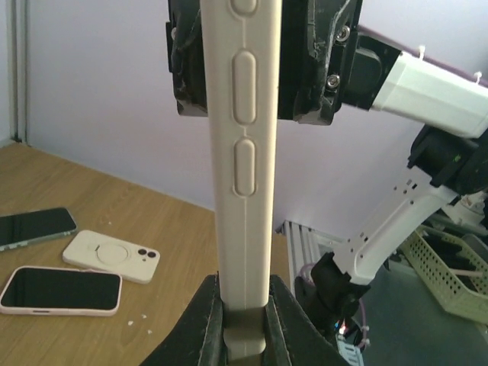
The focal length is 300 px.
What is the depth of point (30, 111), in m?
0.73
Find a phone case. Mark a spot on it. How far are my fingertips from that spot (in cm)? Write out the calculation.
Where the fingertips would meet: pixel (245, 293), depth ~ 9.5 cm
Phone case: pixel (92, 249), depth ~ 51.3 cm
Forward = object depth - fingertip depth = 51.3 - 9.5 = 41.8 cm
Right of the fingertips ~ -26.0 cm
Down from the fingertips ~ 7.6 cm
Distance = sqrt(forward**2 + right**2 + down**2) = sqrt(41.8**2 + (-26.0)**2 + 7.6**2) = 49.8 cm
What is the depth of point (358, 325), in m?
0.59
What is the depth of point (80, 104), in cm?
71.5
